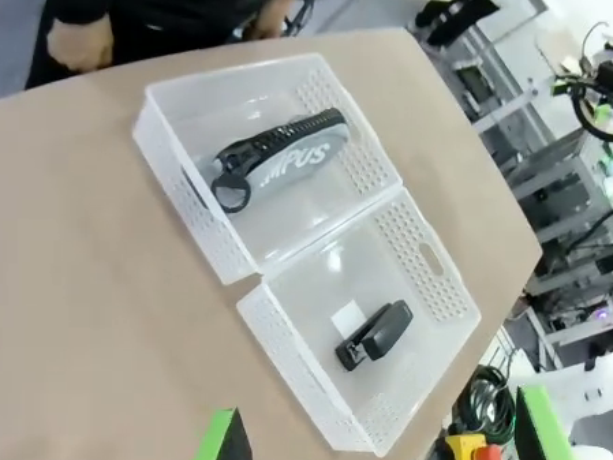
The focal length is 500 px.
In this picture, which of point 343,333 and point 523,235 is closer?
point 343,333

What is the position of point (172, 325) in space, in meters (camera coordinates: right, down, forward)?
(-0.128, 0.089, 0.454)

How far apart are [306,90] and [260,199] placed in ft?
0.642

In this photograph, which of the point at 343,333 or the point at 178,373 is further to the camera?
the point at 343,333

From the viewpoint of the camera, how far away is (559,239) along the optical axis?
2.455 m

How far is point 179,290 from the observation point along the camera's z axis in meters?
0.473

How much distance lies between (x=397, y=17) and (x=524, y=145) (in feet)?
3.830

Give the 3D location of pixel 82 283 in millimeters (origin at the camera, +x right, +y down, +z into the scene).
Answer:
(-203, 45, 416)

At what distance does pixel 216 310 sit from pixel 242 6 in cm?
47.8

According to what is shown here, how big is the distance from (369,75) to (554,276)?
6.909ft

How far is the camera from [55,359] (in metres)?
0.372

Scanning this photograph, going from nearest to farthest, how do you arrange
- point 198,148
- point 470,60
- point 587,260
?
point 198,148 < point 587,260 < point 470,60

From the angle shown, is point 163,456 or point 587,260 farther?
point 587,260

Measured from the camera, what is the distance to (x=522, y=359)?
1.020m

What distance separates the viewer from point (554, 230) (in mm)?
2316

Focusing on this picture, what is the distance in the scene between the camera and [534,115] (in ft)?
11.069

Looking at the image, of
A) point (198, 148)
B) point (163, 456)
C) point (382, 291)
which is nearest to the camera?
point (163, 456)

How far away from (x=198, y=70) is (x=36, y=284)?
34.4 centimetres

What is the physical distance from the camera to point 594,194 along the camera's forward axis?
6.915 feet

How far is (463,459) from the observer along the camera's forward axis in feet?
2.413

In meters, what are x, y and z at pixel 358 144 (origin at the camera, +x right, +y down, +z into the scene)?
(0.070, -0.117, 0.665)

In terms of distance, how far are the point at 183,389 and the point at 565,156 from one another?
2480 millimetres

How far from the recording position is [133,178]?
490 millimetres
